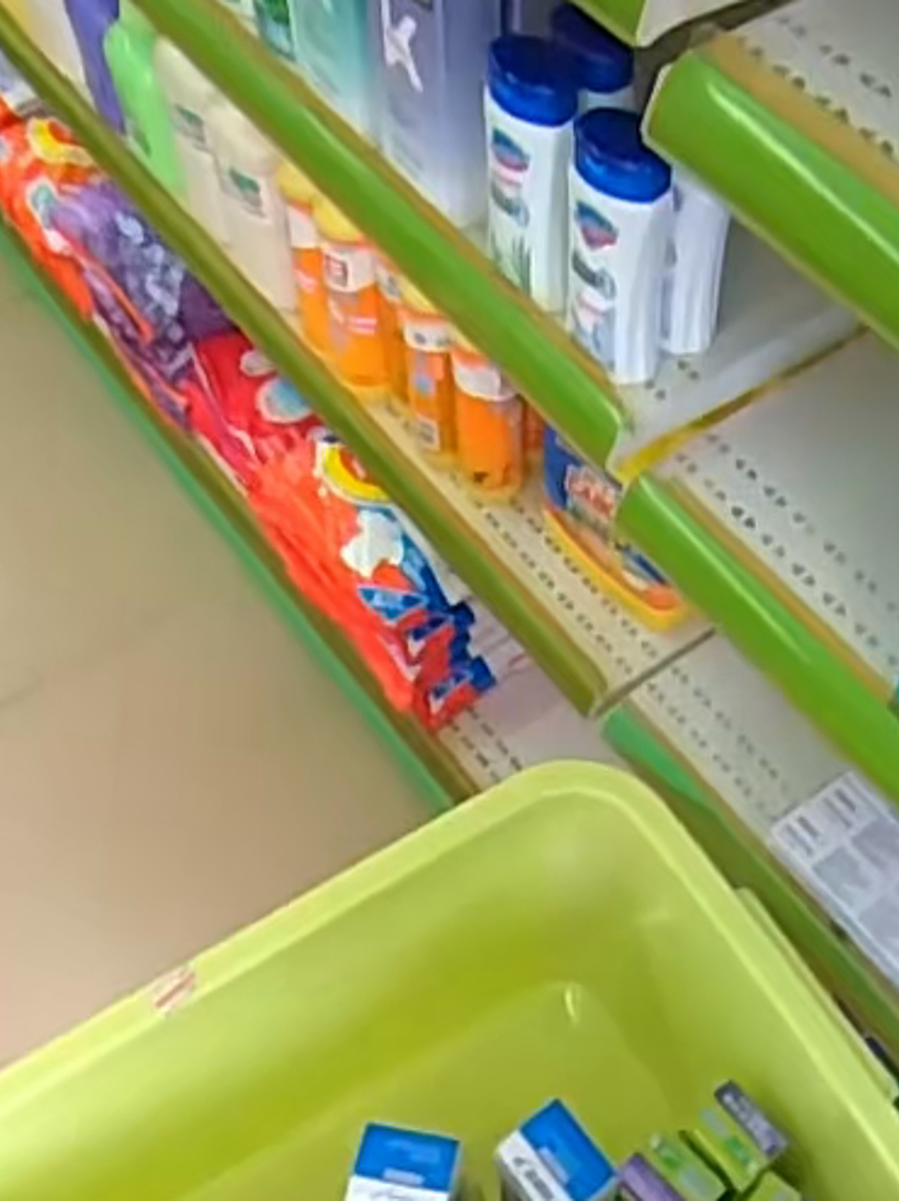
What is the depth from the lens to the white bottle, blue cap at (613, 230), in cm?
72.8
